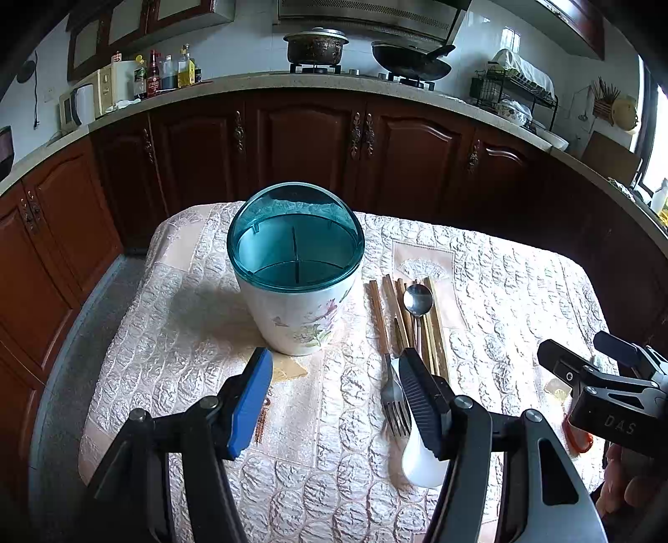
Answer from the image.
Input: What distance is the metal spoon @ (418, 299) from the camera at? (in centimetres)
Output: 31.3
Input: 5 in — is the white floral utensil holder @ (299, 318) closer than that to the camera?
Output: no
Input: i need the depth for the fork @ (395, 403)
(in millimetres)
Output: 237
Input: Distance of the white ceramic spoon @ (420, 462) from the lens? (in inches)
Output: 7.5
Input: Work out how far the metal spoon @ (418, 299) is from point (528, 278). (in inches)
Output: 10.0
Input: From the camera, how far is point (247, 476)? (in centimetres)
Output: 16.9
